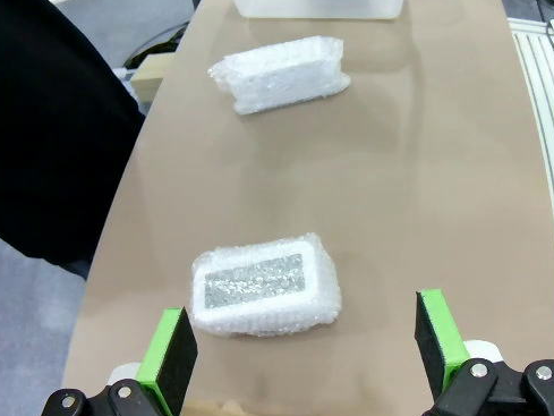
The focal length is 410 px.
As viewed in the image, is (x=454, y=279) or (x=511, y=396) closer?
(x=511, y=396)

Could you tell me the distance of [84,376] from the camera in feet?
1.490

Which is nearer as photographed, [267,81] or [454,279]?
[454,279]

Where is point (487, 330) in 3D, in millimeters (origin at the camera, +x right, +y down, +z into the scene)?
(230, 137, 399)

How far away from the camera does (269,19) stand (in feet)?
2.259

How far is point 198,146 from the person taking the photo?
0.583 meters

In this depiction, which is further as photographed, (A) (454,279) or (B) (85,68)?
(B) (85,68)

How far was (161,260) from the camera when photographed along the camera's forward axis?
51.0 centimetres

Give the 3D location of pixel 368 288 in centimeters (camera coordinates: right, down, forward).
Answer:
(10.2, 9.1, 44.8)

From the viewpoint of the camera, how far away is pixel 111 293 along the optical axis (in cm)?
50.1

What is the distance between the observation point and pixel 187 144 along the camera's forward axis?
58.8 cm

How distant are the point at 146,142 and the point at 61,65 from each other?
182 mm

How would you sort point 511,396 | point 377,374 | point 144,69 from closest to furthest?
point 511,396, point 377,374, point 144,69

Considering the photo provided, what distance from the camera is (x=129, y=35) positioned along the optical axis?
2175 millimetres

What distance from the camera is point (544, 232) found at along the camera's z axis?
43.4cm

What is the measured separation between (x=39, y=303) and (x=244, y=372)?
5.163 ft

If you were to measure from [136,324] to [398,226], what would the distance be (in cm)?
34.1

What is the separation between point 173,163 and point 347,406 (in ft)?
1.291

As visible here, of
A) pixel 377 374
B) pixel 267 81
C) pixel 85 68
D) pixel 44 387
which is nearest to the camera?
pixel 377 374

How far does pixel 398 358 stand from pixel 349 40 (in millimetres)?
493

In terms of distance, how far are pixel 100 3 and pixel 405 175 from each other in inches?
108.56

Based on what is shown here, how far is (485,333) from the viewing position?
15.68 inches

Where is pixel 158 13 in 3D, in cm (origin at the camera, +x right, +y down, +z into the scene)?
(-73.2, -116.7, 222.9)
